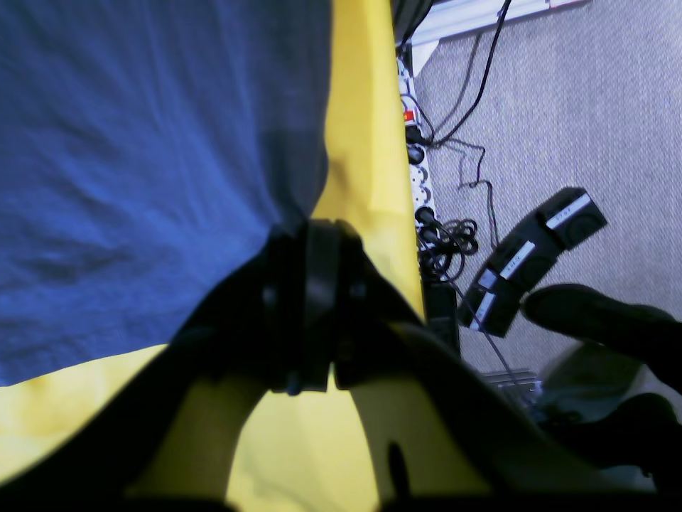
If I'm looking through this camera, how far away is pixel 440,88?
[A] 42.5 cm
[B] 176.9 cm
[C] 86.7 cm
C

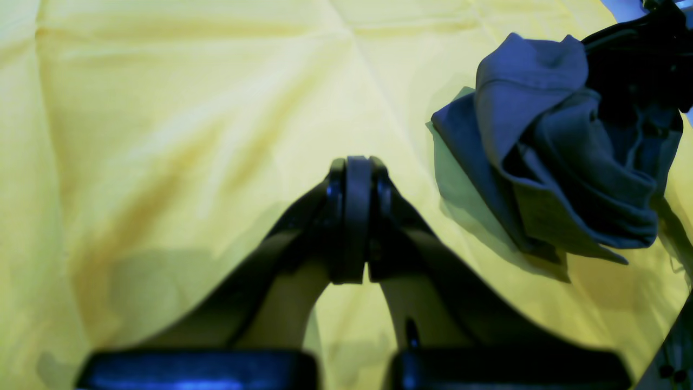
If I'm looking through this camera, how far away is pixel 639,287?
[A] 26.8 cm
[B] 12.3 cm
A

